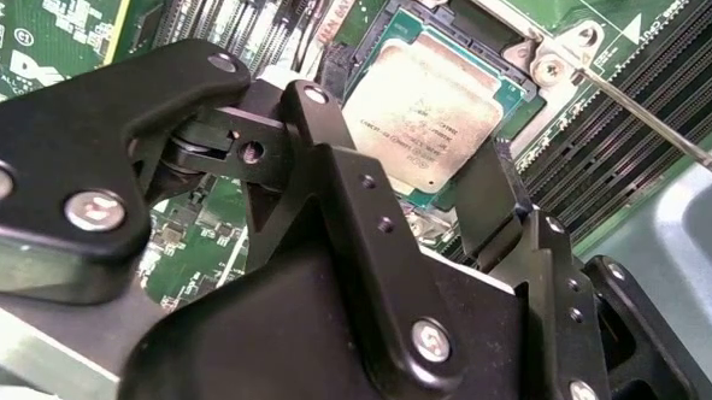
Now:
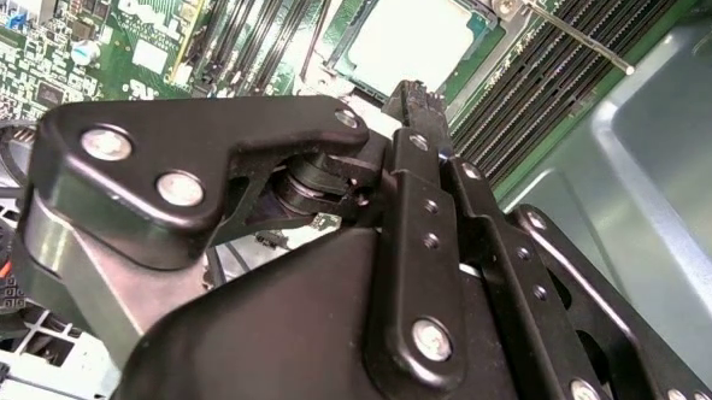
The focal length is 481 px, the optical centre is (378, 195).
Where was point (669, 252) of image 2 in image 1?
out of view
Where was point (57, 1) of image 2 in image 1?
out of view
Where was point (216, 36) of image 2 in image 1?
hidden
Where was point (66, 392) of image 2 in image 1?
out of view
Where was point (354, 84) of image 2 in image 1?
hidden
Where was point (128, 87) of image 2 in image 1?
hidden
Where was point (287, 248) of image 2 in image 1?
hidden
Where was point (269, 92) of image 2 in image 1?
hidden
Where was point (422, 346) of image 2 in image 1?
on the gripper
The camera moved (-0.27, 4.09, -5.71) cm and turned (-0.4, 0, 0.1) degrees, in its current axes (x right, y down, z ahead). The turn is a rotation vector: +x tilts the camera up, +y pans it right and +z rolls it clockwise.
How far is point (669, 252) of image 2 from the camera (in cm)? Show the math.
In image 1: out of view, so can't triangulate
Depth by eye ≈ 16.2 cm
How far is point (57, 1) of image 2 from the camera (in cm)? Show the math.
In image 1: out of view, so can't triangulate
Depth by eye ≈ 20.2 cm
